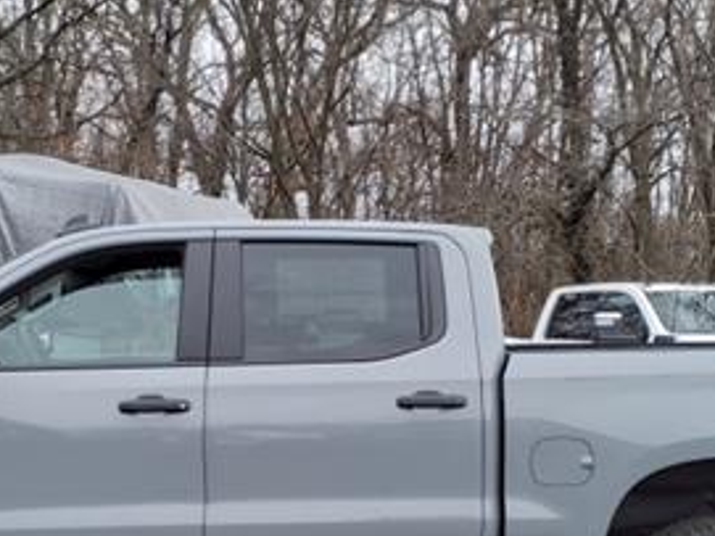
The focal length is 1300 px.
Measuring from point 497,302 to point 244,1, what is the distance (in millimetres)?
16971

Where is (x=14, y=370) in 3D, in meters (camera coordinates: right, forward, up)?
(-1.27, 4.71, -0.38)

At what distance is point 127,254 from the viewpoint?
16.3 feet

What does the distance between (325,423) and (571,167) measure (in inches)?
604

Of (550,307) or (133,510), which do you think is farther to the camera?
(550,307)

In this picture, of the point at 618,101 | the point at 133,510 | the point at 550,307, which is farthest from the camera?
the point at 618,101

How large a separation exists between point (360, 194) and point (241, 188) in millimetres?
2302

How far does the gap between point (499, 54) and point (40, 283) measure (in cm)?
1720

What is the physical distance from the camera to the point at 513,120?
20.6 metres

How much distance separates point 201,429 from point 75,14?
20.5 metres

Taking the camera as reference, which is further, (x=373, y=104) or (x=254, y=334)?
(x=373, y=104)

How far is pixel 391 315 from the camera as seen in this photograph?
16.4 feet

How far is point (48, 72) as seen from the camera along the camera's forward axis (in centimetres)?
2449

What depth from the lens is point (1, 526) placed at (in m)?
4.61

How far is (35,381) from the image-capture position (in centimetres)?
470

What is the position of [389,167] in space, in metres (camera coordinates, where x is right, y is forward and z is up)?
(0.49, 20.85, 1.57)

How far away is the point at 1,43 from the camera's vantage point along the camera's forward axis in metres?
22.5

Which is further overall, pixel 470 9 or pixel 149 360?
pixel 470 9

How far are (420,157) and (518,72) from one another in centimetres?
213

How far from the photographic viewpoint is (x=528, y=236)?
19.9m

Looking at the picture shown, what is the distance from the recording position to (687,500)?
5186 millimetres

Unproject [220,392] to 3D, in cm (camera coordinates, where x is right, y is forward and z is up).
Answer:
(-51, 475, -46)

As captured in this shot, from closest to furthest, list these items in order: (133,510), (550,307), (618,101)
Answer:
(133,510) → (550,307) → (618,101)
